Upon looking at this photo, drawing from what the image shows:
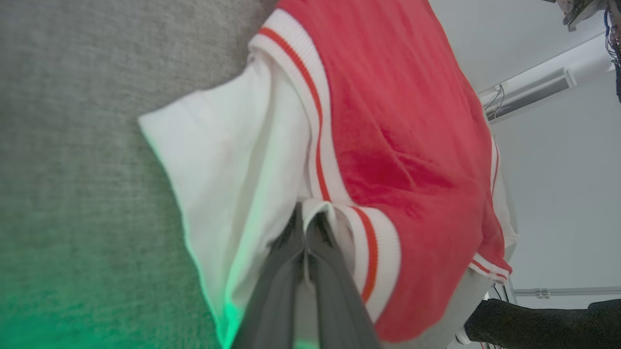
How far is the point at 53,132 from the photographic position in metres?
0.057

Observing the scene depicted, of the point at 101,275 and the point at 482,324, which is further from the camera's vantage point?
the point at 482,324

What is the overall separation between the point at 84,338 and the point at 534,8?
46.24 inches

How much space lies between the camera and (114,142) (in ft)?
0.214

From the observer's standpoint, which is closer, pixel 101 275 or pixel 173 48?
pixel 101 275

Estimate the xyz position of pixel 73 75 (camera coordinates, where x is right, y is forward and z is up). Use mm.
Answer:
(-62, 63, 26)

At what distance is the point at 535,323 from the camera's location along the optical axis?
63.4 centimetres

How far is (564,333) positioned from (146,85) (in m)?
0.932

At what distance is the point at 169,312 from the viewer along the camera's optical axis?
0.224 ft

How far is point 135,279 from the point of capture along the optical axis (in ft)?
0.211

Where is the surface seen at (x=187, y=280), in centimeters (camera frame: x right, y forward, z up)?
(-3.8, 7.3, -3.3)

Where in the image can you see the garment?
(405, 146)

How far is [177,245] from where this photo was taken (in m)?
0.073

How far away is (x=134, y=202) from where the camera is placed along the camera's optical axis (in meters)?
0.067

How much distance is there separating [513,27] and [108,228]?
46.83 inches

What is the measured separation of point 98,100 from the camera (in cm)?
6.5

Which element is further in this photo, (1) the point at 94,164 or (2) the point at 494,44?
(2) the point at 494,44

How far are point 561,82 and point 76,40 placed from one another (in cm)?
172.5
